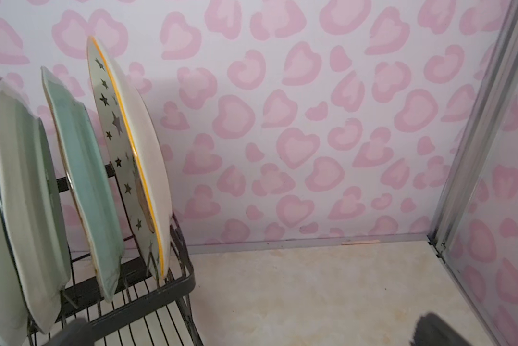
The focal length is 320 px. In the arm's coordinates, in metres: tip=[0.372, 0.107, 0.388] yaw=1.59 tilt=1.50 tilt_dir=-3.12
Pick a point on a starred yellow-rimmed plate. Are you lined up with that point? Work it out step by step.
Starred yellow-rimmed plate: at (141, 140)
Going straight down, the gripper lands: below the image
Offset right in the image ≈ -0.069 m
Offset up in the image ≈ 0.133 m
Image right, in the arm's axes = (cos(yaw), sin(yaw)) = (cos(1.59), sin(1.59)) = (-0.019, 1.000)
Image up, in the arm's axes = (-sin(yaw), cos(yaw)) = (-1.000, -0.019)
Move = offset right · image right + offset up · image up = -0.069 · (-0.019, 1.000) + 0.133 · (-1.000, -0.019) = (-0.132, -0.072) m
Goal = tip + move = (0.372, 0.107) + (-0.132, -0.072) = (0.240, 0.035) m
Length of the move = √((-0.132)² + (-0.072)²) = 0.150 m
Lined up (within 0.02 m)? 0.150 ≥ 0.02, so no
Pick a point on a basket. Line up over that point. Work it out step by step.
Basket: at (141, 300)
Going straight down, the gripper lands: below the image
Offset right in the image ≈ -0.087 m
Offset up in the image ≈ 0.108 m
Image right, in the arm's axes = (cos(yaw), sin(yaw)) = (cos(1.59), sin(1.59)) = (-0.019, 1.000)
Image up, in the arm's axes = (-sin(yaw), cos(yaw)) = (-1.000, -0.019)
Move = offset right · image right + offset up · image up = -0.087 · (-0.019, 1.000) + 0.108 · (-1.000, -0.019) = (-0.106, -0.089) m
Goal = tip + move = (0.372, 0.107) + (-0.106, -0.089) = (0.266, 0.018) m
Length of the move = √((-0.106)² + (-0.089)²) = 0.138 m
Lined up already (within 0.02 m)? 0.138 ≥ 0.02, so no
